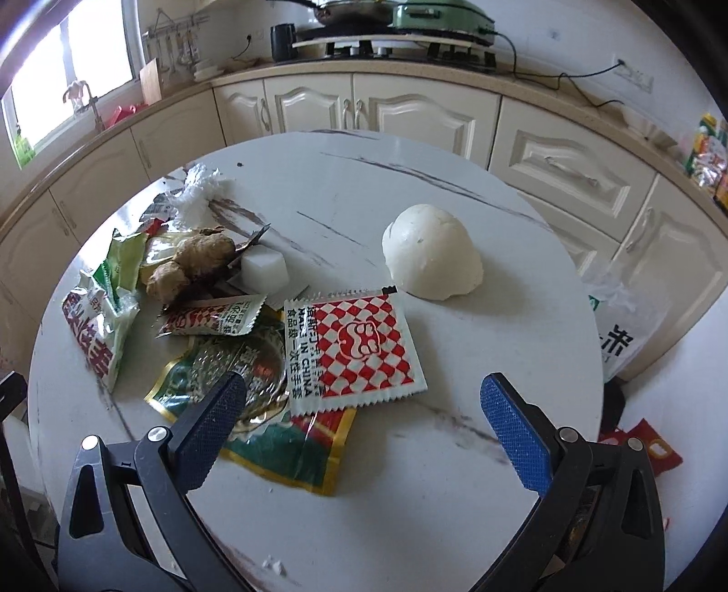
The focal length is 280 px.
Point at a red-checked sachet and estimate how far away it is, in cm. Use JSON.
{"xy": [352, 345], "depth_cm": 13.4}
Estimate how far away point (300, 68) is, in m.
0.634
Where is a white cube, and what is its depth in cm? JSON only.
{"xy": [264, 269], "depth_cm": 15.3}
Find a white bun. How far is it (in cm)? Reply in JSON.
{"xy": [430, 259], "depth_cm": 15.3}
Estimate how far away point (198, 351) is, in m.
0.142
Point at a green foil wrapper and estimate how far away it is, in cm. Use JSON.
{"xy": [272, 432], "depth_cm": 11.3}
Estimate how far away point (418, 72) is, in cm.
49.4
